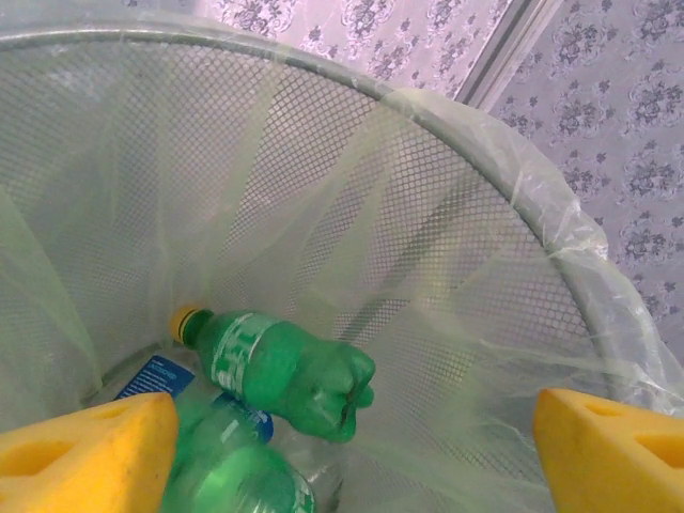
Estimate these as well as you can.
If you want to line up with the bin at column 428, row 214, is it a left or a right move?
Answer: With respect to the fingers, the bin at column 428, row 214 is located on the right.
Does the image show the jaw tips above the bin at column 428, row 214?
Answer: No.
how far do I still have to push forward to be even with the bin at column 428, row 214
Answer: The fingertips would come level with the bin at column 428, row 214 after a forward move of 13.6 centimetres.
